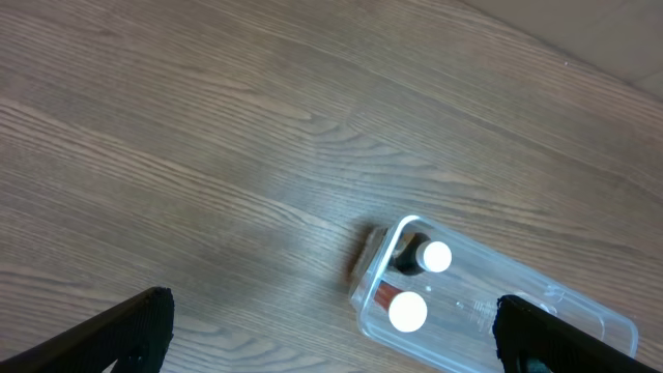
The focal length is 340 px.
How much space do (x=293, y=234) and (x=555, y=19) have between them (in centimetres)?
47.7

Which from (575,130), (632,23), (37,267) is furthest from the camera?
(575,130)

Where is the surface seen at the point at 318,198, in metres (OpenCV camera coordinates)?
(-0.019, 0.014, 0.428)

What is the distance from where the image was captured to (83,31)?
0.397m

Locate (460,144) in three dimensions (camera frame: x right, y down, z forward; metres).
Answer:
(0.180, -0.061, 0.476)

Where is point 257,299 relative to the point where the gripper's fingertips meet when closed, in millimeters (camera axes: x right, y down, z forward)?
(-90, 101, 306)

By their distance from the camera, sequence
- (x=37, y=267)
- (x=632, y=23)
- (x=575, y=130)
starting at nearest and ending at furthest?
(x=37, y=267) < (x=632, y=23) < (x=575, y=130)

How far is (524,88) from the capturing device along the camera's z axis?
0.507 metres

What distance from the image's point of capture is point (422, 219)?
434 millimetres

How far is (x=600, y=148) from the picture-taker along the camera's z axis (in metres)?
0.522

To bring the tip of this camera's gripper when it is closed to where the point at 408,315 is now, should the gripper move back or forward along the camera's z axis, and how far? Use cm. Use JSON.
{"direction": "forward", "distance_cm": 19.9}

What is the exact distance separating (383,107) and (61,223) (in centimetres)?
41.0

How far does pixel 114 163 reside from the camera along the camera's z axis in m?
0.388

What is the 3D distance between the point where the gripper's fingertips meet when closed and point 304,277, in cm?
33.0

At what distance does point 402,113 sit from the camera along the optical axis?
464 mm

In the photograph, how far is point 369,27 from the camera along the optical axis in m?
0.468

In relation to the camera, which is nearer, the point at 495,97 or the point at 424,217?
the point at 424,217

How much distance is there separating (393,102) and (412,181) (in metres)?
0.113

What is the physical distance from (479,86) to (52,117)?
55.1 centimetres

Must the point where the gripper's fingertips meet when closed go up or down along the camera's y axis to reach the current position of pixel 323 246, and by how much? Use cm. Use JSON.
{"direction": "down", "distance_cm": 4.0}

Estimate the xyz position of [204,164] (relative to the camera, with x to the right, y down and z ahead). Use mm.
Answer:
(-155, -28, 406)

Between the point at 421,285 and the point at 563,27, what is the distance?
0.426m

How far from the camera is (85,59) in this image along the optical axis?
1.292ft

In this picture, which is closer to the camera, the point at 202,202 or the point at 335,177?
the point at 202,202

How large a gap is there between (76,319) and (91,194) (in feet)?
0.452

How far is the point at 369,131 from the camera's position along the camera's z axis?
17.77 inches
